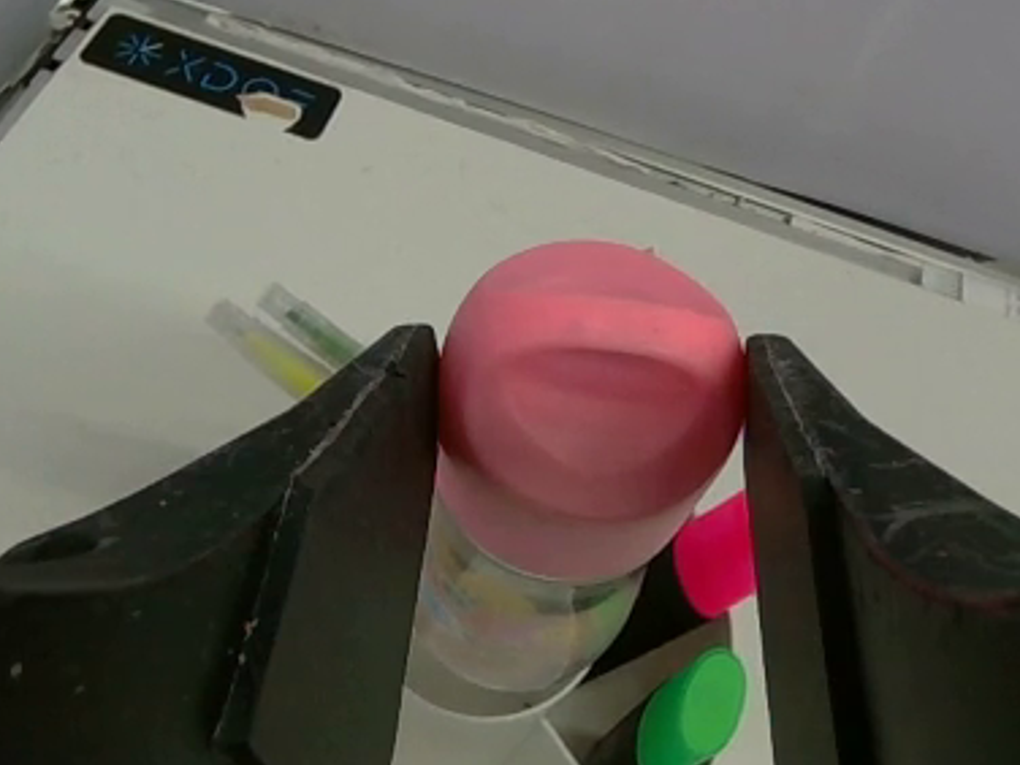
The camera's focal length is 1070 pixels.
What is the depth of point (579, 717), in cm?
28.9
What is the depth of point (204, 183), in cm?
44.8
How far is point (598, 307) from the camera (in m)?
0.134
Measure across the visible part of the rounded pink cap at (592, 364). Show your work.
True size ~ 4.6 cm
Edge pixels: (587, 579), (596, 243)
Size in pixels = sqrt((596 - 587)**2 + (579 - 243)**2) = 336 px
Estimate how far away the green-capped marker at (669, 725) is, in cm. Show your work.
True size ~ 1.9 cm
Edge pixels: (648, 698), (698, 763)
Size in pixels = sqrt((698 - 648)**2 + (763 - 698)**2) = 82 px
Depth = focal length * true size / size in pixels = 1070 * 1.9 / 82 = 24.8 cm
